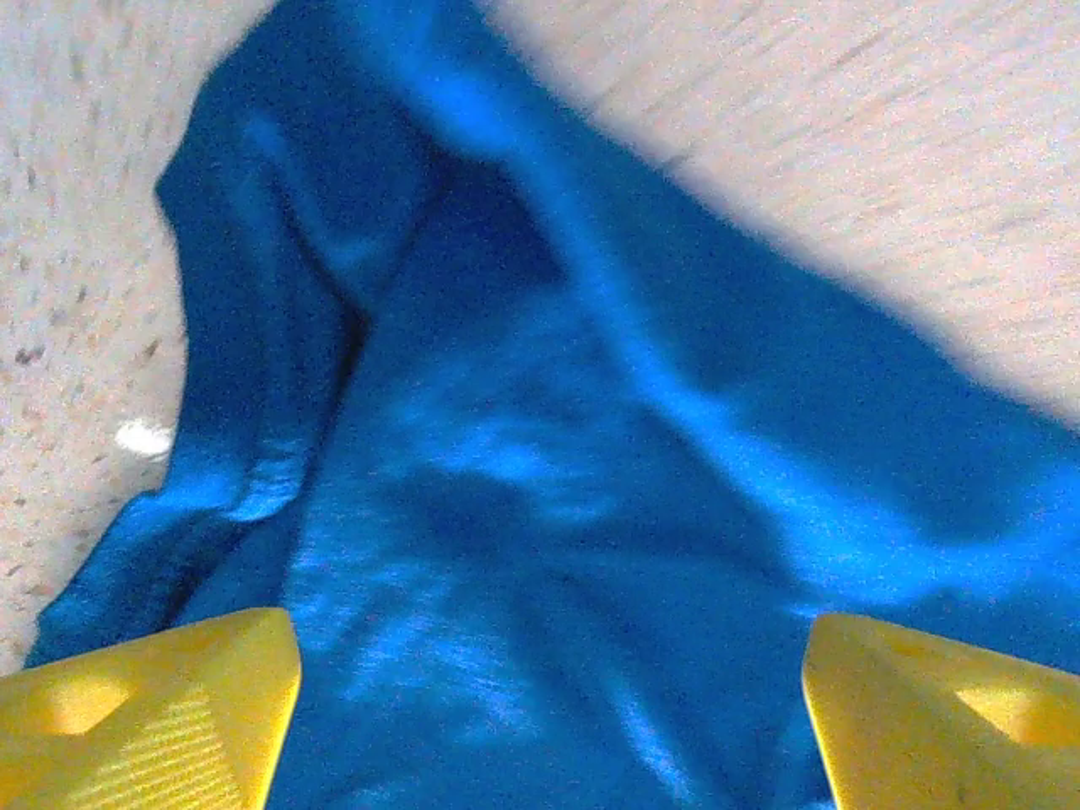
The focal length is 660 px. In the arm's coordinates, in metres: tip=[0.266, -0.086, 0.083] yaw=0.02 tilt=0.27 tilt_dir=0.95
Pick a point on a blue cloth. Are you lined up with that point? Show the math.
Blue cloth: at (552, 454)
Spot straight below the gripper: (502, 467)
Offset right in the picture ~ 0.013 m
Offset up in the picture ~ 0.003 m
Picture right, in the arm's axes = (cos(yaw), sin(yaw)) = (cos(0.02), sin(0.02)) = (1.000, 0.020)
Picture up, in the arm's axes = (-sin(yaw), cos(yaw)) = (-0.020, 1.000)
Move = offset right * picture right + offset up * picture up = 0.013 * (1.000, 0.020) + 0.003 * (-0.020, 1.000) = (0.013, 0.003) m
New position = tip + move = (0.266, -0.086) + (0.013, 0.003) = (0.279, -0.083) m
Length of the move = sqrt(0.013**2 + 0.003**2) = 0.013 m
Lined up (within 0.02 m)? 0.013 < 0.02, so yes
